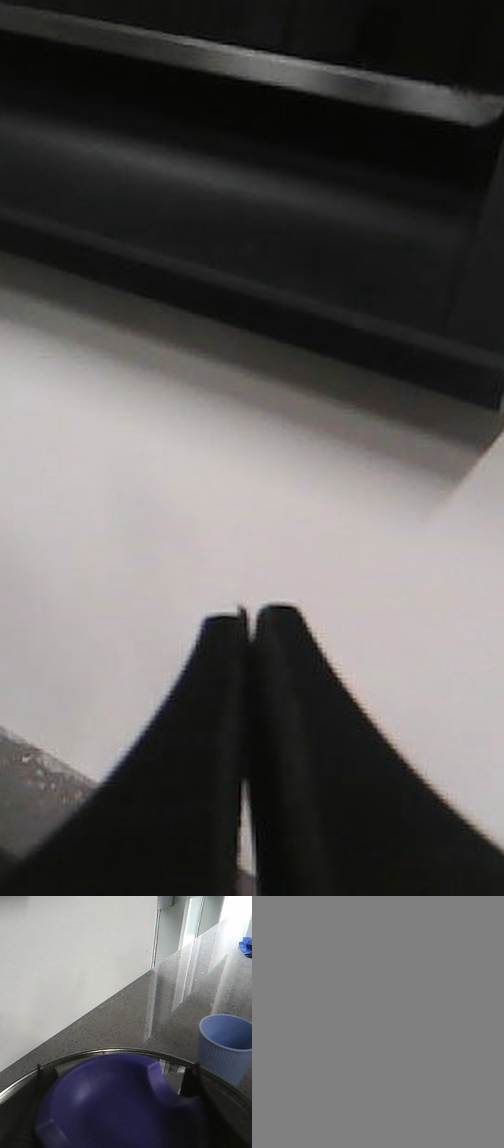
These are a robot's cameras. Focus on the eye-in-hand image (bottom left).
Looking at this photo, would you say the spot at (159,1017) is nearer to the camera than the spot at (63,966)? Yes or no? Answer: No
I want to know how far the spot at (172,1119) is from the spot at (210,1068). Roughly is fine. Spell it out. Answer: Three hundred millimetres
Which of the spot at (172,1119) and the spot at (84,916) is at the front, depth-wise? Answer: The spot at (172,1119)
